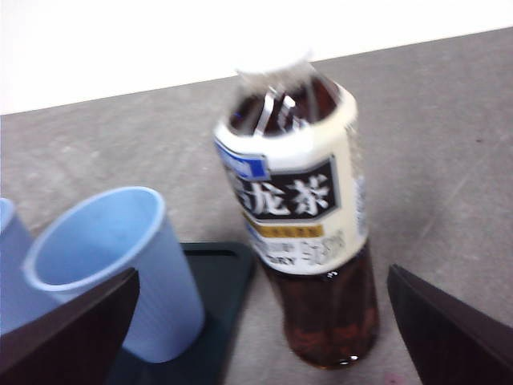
Compute the distance between the fingertips and the bottle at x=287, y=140. [cm] 4.7
